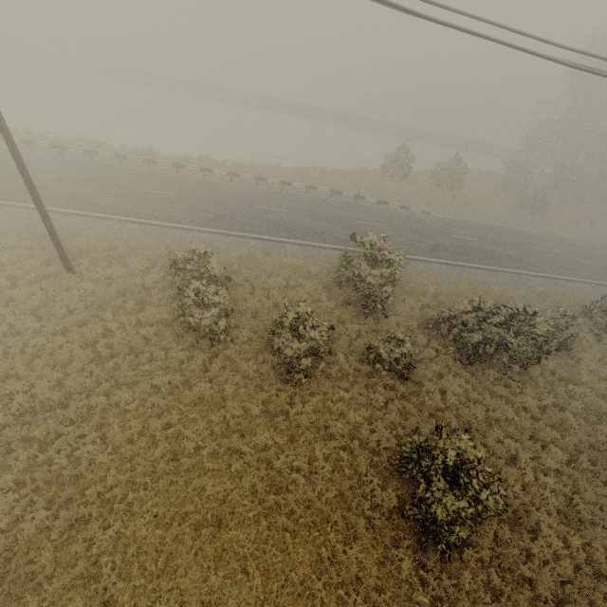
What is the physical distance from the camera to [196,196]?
20.6 metres

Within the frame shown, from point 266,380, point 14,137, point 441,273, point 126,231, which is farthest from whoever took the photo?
point 14,137

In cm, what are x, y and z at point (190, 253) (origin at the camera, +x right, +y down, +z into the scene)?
(-497, -218, 1331)

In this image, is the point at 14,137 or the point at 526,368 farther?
the point at 14,137

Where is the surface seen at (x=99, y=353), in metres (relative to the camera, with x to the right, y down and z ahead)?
(-7.68, 1.87, 11.40)

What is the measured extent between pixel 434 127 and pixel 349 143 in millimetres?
30781

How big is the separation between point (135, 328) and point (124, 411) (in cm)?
349

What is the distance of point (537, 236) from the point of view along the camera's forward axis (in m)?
26.2

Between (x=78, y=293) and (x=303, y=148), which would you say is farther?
(x=303, y=148)

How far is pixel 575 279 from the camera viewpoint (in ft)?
71.5

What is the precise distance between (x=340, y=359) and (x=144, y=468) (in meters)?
7.64

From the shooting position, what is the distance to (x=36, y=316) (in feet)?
39.5

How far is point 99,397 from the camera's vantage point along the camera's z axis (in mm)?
9703

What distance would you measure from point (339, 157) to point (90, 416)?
113 feet

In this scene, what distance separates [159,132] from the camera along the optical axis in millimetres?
31344

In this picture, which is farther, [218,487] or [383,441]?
[383,441]

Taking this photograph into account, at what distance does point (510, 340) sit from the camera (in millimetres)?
12398

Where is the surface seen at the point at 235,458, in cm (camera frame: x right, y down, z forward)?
(-202, 463, 906)

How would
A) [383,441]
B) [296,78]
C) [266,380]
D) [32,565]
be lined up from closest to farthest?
[32,565] < [383,441] < [266,380] < [296,78]
